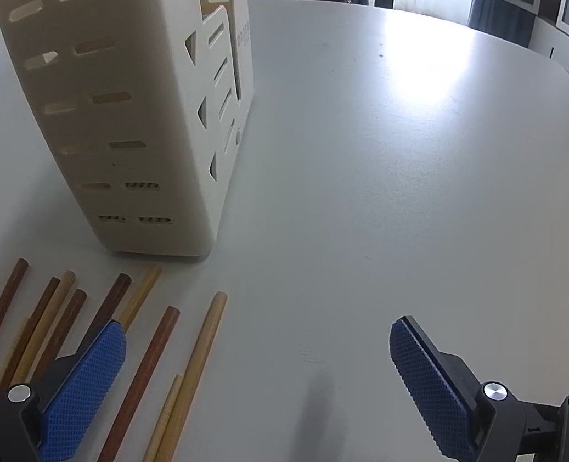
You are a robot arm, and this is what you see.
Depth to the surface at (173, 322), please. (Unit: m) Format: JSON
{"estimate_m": 0.144}
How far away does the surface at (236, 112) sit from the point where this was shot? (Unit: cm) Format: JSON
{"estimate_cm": 21.0}
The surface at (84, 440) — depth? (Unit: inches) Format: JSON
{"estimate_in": 4.1}
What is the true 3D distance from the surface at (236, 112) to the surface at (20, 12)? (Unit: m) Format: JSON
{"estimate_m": 0.154}
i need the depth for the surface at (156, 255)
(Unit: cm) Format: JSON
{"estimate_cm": 16.8}
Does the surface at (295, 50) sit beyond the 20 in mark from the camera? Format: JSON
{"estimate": false}
